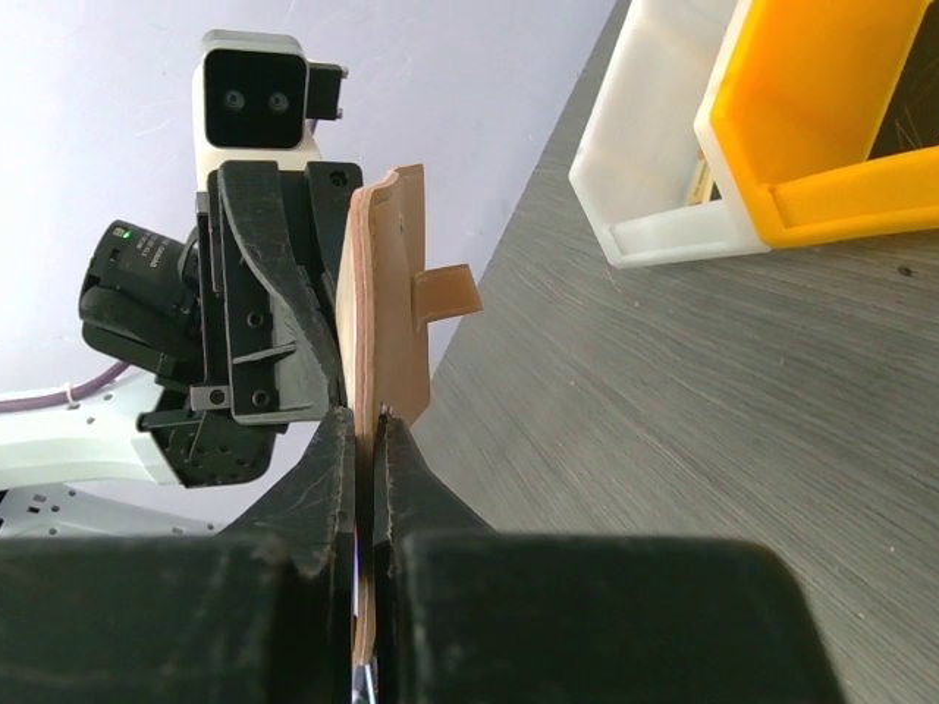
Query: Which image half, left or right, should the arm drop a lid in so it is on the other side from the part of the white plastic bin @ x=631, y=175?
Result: left
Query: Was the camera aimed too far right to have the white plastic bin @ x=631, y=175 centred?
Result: no
